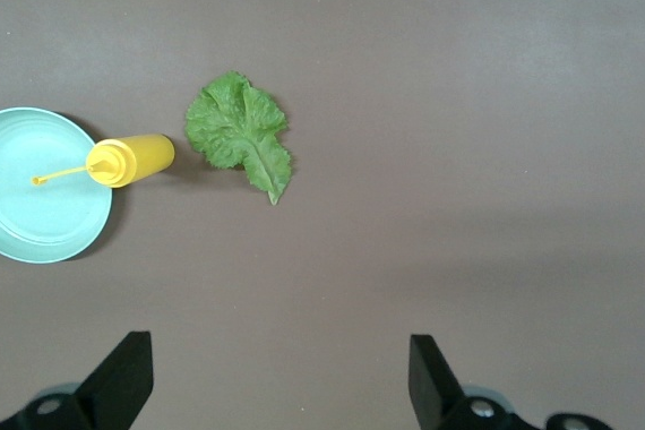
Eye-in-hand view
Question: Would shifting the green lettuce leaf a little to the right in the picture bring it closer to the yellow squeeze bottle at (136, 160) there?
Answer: no

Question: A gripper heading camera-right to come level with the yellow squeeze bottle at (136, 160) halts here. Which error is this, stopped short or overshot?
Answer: overshot

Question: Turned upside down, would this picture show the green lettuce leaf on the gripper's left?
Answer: no

